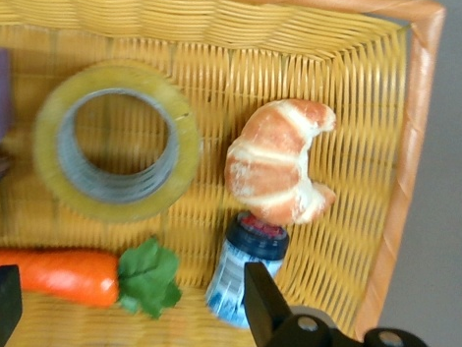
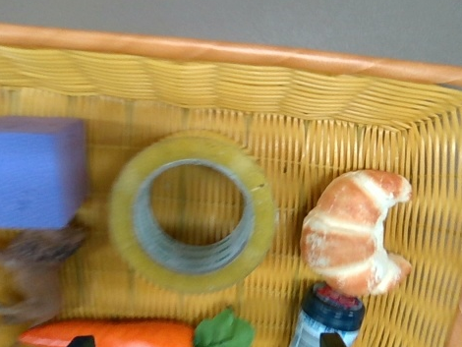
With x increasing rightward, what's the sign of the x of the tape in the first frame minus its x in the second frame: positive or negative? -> negative
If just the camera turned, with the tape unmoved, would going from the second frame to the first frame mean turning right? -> yes
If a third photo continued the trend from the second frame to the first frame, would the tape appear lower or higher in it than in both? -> higher
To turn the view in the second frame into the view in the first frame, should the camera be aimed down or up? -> down
